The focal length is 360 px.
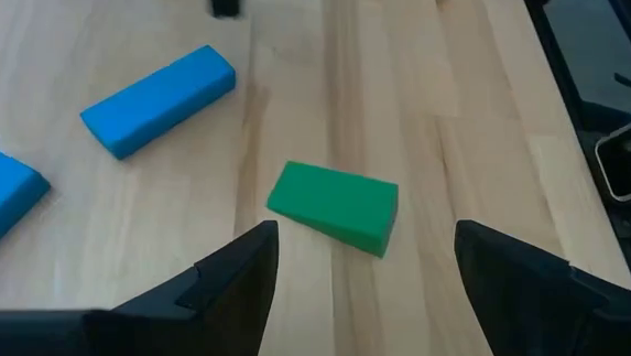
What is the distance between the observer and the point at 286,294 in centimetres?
16.5

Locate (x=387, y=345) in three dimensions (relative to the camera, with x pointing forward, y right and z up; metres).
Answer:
(0.164, 0.033, -0.078)

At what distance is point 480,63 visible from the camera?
262 millimetres

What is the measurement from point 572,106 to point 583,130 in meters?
0.023

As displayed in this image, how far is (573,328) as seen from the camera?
2.29 inches

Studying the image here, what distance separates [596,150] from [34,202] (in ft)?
1.054

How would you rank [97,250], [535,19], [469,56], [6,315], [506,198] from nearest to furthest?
[6,315]
[97,250]
[506,198]
[469,56]
[535,19]

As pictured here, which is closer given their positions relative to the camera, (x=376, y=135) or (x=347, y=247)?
(x=347, y=247)

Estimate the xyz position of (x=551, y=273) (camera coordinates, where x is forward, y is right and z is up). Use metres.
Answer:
(0.067, 0.046, -0.019)

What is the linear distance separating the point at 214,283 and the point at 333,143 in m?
0.146

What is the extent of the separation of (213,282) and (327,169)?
0.134 meters

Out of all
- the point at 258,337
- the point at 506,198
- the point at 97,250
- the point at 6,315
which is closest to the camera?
the point at 6,315

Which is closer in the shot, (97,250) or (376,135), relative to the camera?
(97,250)

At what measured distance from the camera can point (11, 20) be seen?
20.0cm

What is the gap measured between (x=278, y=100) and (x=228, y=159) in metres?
0.048

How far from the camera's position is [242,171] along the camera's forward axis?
0.615ft

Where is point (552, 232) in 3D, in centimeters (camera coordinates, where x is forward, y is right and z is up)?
(20.9, 14.4, -3.3)

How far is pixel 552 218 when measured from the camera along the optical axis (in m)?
0.213

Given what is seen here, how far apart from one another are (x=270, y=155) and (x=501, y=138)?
0.155 metres

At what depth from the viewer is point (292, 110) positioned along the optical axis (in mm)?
210

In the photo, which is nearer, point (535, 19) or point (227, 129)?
point (227, 129)

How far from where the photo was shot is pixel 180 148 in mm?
186

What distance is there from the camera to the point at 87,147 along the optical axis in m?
0.177
